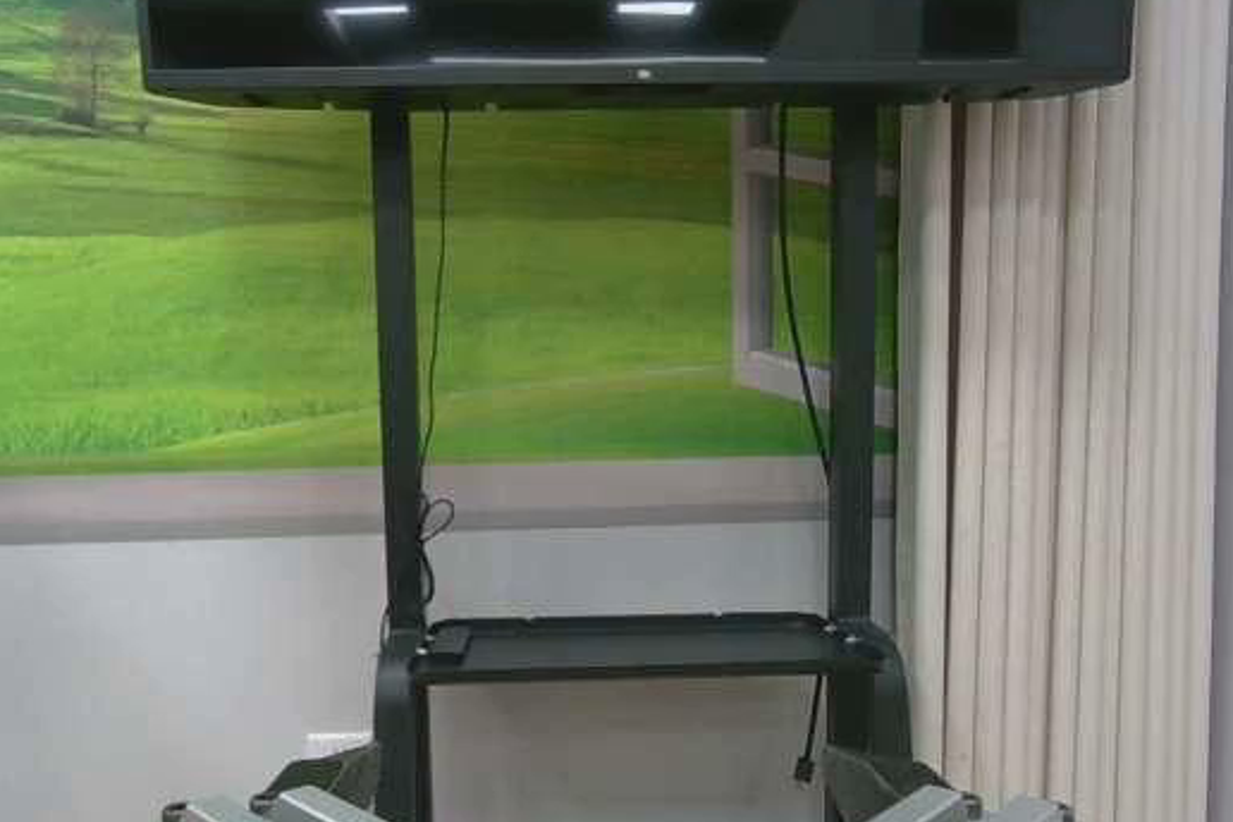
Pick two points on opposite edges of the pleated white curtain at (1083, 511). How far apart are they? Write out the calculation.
Real size ≈ 36.0 cm
Edge pixels: (909, 507), (1212, 514)
Size in the image = √((1212 - 909)² + (514 - 507)²) = 303 px
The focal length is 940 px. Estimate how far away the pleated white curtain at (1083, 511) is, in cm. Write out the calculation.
Distance from the camera = focal length · real size / size in the image = 940 · 36.0 / 303 = 111.7 cm
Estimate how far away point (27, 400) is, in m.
1.131
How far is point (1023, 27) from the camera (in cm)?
90.2
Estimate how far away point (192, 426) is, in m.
1.147
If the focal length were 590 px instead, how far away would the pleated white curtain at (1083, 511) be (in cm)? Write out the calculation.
Distance from the camera = focal length · real size / size in the image = 590 · 36.0 / 303 = 70.1 cm
